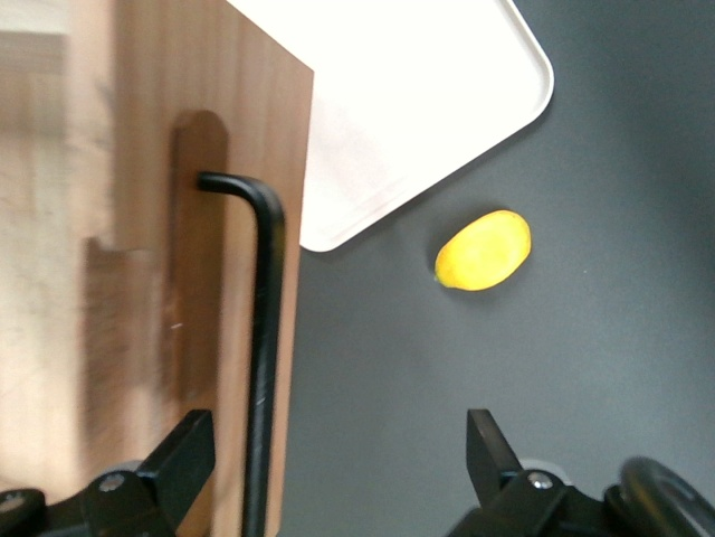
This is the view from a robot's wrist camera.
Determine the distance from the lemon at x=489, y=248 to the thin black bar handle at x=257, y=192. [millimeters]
245 millimeters

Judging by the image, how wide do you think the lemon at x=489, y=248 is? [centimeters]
5.2 centimeters

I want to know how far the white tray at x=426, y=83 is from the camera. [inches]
14.6 inches

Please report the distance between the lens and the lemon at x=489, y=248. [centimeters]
34.5 centimeters

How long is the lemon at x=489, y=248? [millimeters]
82 millimeters

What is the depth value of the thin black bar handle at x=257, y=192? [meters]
0.143 meters

